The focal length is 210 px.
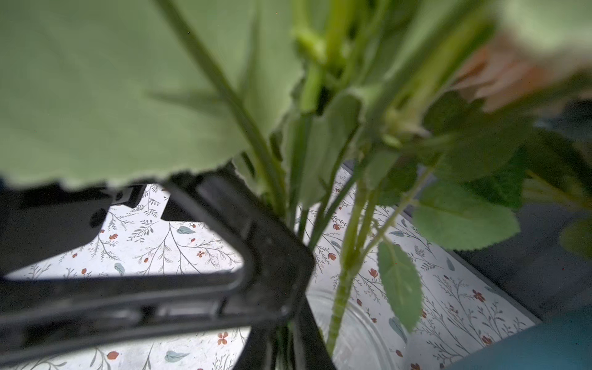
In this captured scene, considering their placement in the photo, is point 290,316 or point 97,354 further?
point 97,354

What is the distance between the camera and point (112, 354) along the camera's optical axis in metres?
0.23

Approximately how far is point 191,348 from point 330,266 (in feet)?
0.75

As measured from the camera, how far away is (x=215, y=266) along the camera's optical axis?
1.095 feet

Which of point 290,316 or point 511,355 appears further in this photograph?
point 511,355

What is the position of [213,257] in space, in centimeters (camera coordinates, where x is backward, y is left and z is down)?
(-34.7, 11.9, 12.1)

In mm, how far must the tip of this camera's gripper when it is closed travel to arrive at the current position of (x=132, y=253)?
344

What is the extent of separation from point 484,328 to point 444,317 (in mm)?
59

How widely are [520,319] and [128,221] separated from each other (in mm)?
678

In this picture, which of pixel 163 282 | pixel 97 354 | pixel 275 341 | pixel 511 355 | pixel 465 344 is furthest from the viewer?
pixel 465 344

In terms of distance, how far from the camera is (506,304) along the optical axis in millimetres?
351

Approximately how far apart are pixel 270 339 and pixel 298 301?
0.03 m

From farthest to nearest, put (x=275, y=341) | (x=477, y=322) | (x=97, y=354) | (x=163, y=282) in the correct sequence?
(x=477, y=322)
(x=97, y=354)
(x=275, y=341)
(x=163, y=282)

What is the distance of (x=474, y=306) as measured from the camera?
1.120ft

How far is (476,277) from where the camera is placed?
1.268 feet

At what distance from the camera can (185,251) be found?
346 millimetres

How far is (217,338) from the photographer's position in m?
0.26

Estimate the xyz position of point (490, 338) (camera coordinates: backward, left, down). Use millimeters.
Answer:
(-305, -302, 217)

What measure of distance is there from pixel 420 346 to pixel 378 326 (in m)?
0.06

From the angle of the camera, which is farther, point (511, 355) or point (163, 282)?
point (511, 355)

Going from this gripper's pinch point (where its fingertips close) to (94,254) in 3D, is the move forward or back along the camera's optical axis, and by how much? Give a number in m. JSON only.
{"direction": "forward", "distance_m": 0.228}

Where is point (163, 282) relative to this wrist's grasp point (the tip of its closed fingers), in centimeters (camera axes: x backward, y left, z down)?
(5.3, 2.3, -3.1)

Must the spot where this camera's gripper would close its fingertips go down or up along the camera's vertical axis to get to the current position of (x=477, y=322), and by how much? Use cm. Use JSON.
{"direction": "down", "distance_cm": 15.6}

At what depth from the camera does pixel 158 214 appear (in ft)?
1.31

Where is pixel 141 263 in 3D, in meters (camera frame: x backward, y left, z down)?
(-0.321, 0.222, 0.122)

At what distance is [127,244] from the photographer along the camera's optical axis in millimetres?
343
